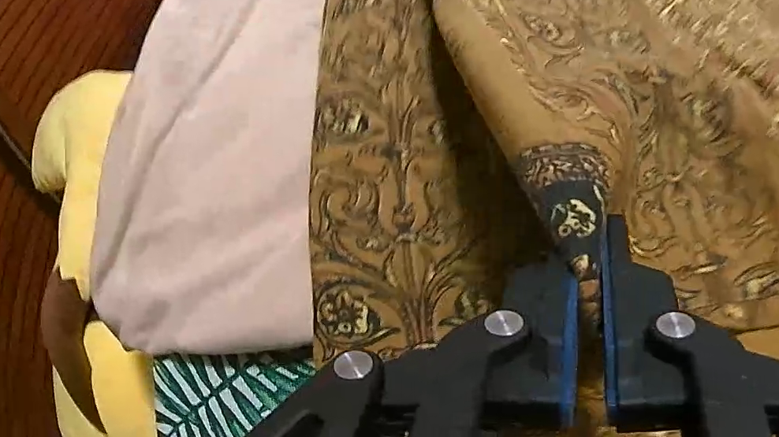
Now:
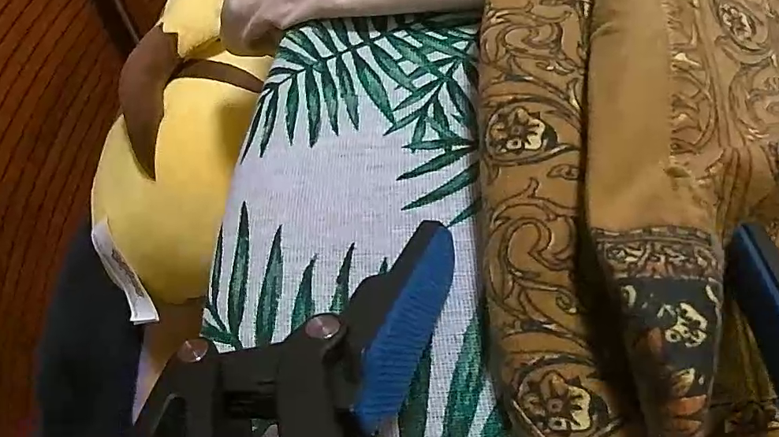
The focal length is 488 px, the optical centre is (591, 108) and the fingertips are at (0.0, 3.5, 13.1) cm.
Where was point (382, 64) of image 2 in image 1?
[244, 417]
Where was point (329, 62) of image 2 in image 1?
[200, 412]
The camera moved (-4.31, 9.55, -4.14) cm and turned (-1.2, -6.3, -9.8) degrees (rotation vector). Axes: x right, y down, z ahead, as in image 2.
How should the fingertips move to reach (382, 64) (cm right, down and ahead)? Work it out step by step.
Match in image 1: (244, 417)
Lens distortion: too large to triangulate
Depth by eye ≈ 16.0 cm
Right of the camera ≈ -7.4 cm
Down from the camera ≈ -1.5 cm
Offset = (right, down, depth) - fingertips = (-7.4, -1.5, 16.0) - (0.0, 3.5, 13.1) = (-7.4, -5.0, 2.9) cm
Between the fingers? no
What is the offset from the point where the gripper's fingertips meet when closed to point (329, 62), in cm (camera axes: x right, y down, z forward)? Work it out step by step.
Match in image 1: (200, 412)
Lens distortion: too large to triangulate
Depth by eye ≈ 15.8 cm
Right of the camera ≈ -9.5 cm
Down from the camera ≈ -1.7 cm
Offset = (right, down, depth) - fingertips = (-9.5, -1.7, 15.8) - (0.0, 3.5, 13.1) = (-9.5, -5.2, 2.7) cm
Between the fingers? no
